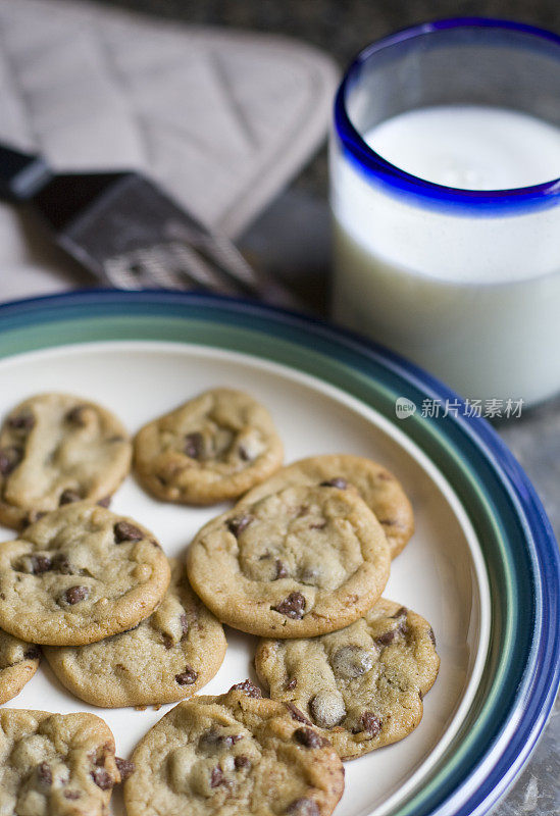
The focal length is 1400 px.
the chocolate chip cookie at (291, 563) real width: 6 cm
